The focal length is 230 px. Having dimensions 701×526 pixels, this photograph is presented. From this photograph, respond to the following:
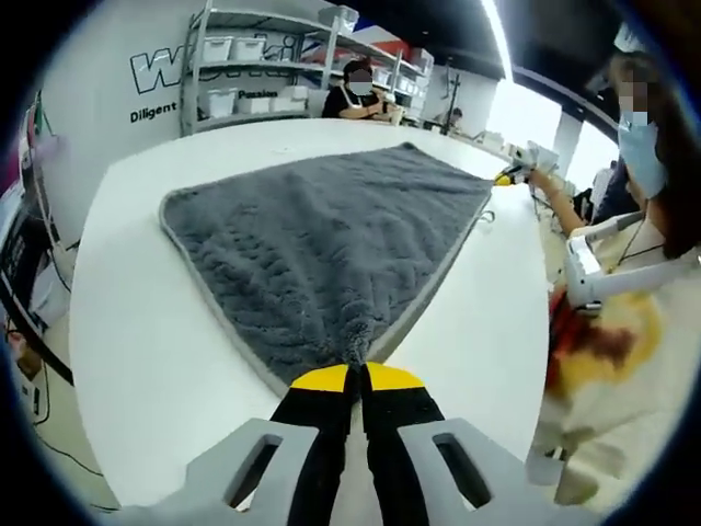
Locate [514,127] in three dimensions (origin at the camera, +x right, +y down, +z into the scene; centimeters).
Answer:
(390.3, -328.2, 394.1)

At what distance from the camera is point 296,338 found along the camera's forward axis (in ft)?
0.438

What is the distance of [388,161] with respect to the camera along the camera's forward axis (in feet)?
1.604

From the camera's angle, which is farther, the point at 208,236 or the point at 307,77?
the point at 307,77

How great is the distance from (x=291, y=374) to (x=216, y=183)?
0.940ft

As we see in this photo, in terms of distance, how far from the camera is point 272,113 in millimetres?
1912

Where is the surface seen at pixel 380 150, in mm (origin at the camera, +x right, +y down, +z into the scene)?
(72, -305, 581)

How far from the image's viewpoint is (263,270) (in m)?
0.177

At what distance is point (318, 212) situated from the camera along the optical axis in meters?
0.236

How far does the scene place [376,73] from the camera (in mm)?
2679

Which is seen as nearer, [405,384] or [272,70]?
[405,384]

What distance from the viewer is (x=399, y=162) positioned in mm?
495

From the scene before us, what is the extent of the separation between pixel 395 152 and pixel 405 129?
1.001 metres

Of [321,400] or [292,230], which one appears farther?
[292,230]

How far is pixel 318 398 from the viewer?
0.258 ft

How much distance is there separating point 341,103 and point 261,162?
4.646 feet

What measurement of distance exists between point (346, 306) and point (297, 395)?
79 millimetres

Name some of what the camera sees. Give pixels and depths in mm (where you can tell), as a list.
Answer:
- white bench [142,351]
- grey towel [329,236]: 213 mm
